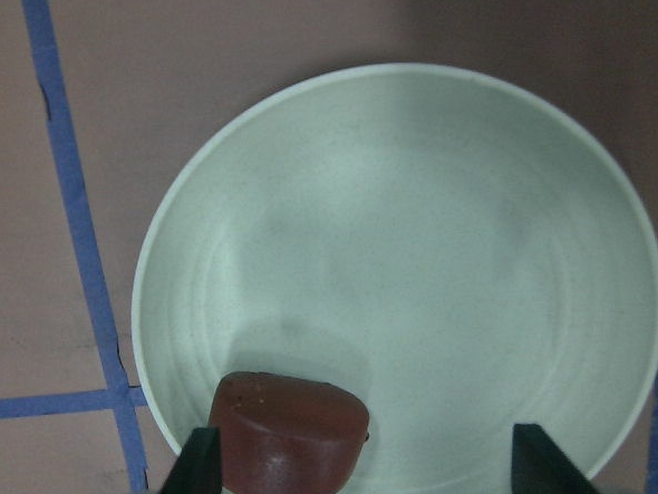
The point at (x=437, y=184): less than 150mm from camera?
No
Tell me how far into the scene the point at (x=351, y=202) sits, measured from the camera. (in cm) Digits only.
20.6
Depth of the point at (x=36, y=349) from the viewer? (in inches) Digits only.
8.9
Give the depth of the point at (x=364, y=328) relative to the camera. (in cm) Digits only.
21.9
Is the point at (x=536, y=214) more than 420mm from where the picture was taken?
No
